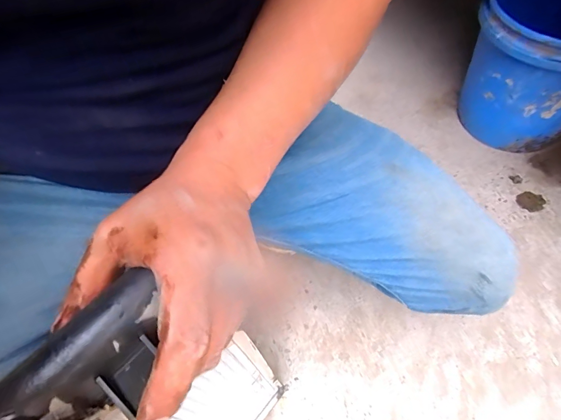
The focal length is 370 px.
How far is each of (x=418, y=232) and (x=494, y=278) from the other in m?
0.104

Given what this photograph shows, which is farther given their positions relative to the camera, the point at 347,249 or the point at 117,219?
the point at 347,249

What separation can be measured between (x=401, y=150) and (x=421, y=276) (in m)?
0.148

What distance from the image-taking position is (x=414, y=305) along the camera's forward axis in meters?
0.442

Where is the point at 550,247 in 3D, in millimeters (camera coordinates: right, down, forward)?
(492, 67, 642)

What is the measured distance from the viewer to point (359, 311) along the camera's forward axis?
0.629 meters

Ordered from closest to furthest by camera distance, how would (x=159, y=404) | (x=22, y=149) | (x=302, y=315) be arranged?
(x=159, y=404) < (x=22, y=149) < (x=302, y=315)

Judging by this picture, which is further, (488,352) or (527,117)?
(527,117)

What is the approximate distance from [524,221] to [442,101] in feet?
1.079

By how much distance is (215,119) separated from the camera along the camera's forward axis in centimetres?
25.0

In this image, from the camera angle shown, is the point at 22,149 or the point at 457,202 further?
the point at 457,202

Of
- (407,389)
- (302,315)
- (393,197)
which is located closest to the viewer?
(393,197)

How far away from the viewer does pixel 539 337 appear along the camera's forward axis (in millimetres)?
566

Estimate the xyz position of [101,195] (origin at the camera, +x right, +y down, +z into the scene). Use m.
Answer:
(-0.168, -0.014, 0.357)

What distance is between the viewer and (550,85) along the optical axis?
59.7cm

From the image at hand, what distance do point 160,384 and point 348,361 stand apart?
1.594 feet

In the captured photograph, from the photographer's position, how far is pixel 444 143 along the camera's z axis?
2.547ft

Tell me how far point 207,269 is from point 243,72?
153 millimetres

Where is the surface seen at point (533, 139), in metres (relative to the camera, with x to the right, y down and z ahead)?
(0.511, -0.141, 0.713)

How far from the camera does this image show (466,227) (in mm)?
396

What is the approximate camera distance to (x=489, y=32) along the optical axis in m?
0.623

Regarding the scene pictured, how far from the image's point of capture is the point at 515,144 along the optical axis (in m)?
0.731

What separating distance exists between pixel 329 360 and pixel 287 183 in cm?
34.6
